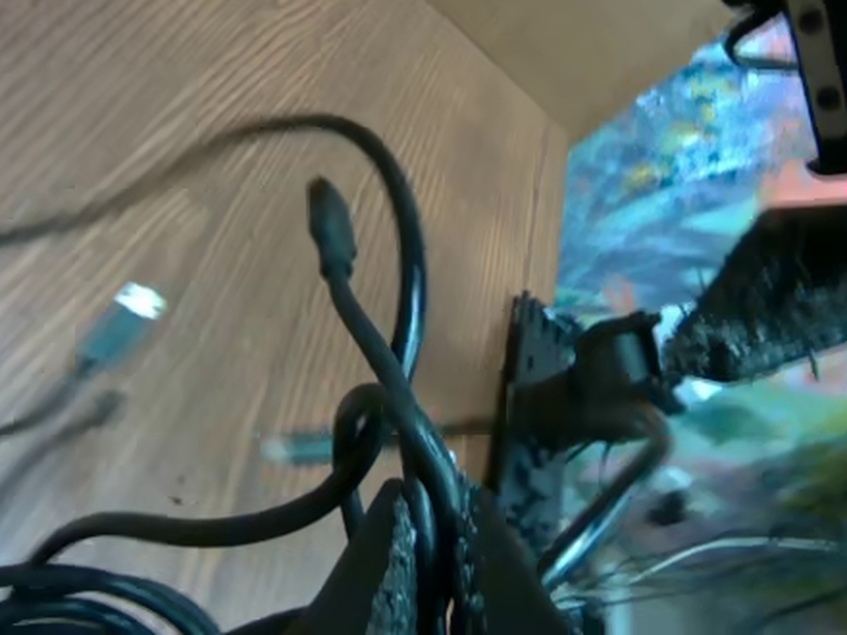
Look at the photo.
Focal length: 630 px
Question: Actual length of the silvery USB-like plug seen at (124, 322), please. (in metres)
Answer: About 0.063 metres.

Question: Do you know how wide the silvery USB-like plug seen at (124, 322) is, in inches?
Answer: About 1.1 inches.

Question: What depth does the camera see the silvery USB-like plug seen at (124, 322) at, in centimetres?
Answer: About 39.0 centimetres.

